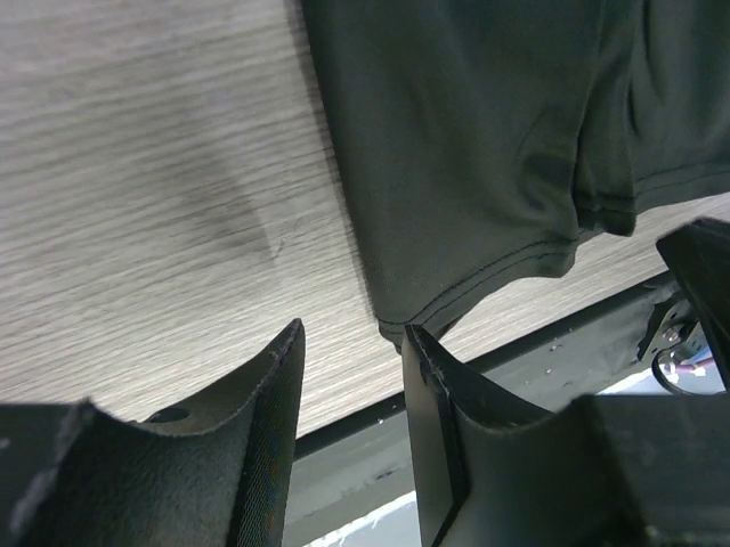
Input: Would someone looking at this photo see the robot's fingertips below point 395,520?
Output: no
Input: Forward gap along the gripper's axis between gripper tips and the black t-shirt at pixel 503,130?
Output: 57 millimeters
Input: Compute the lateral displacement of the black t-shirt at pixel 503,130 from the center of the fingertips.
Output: 52 millimeters to the right
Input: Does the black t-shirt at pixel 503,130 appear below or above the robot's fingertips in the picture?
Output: above
